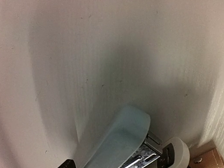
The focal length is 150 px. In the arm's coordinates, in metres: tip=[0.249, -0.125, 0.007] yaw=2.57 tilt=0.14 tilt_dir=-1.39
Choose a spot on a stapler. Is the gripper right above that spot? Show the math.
Stapler: at (121, 151)
Going straight down, the gripper lands at: (126, 166)
Offset right in the image ~ -0.002 m
Offset up in the image ~ 0.023 m
Image right, in the arm's axes = (cos(yaw), sin(yaw)) = (cos(2.57), sin(2.57)) = (-0.841, 0.541)
Image up, in the arm's axes = (-sin(yaw), cos(yaw)) = (-0.541, -0.841)
Move = offset right * image right + offset up * image up = -0.002 * (-0.841, 0.541) + 0.023 * (-0.541, -0.841) = (-0.011, -0.020) m
New position = tip + move = (0.249, -0.125) + (-0.011, -0.020) = (0.238, -0.145) m
Length of the move = sqrt((-0.011)**2 + (-0.020)**2) = 0.023 m
Lined up (within 0.02 m)? 0.023 >= 0.02, so no
